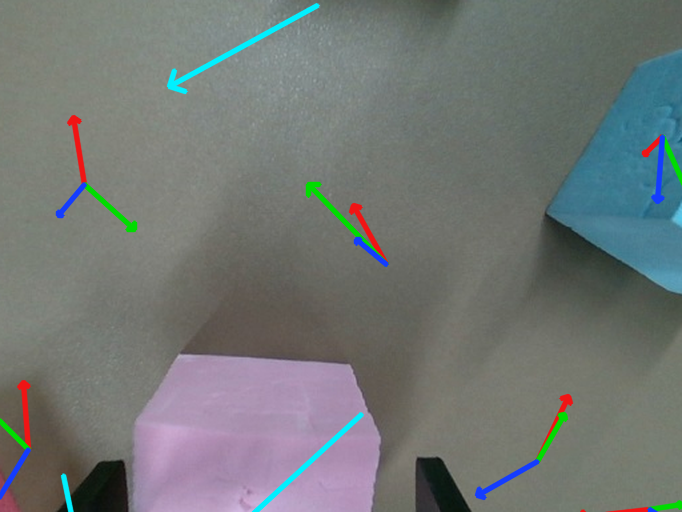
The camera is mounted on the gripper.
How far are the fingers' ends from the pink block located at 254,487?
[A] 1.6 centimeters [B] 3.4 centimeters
B
